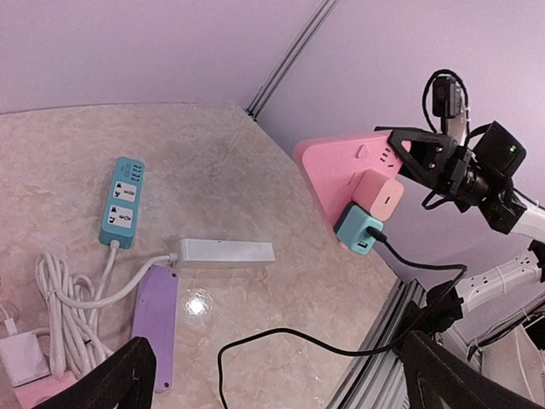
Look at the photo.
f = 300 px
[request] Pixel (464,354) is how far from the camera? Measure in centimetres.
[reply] Depth: 66.7 cm.
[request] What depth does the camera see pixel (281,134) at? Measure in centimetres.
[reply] Maybe 95.6 cm.
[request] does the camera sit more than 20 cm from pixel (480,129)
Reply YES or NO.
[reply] YES
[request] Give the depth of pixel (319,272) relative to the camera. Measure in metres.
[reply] Roughly 0.587 m.
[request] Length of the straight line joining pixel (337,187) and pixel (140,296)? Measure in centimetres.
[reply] Roughly 26.0 cm.
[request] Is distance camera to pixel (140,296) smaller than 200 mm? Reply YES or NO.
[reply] NO
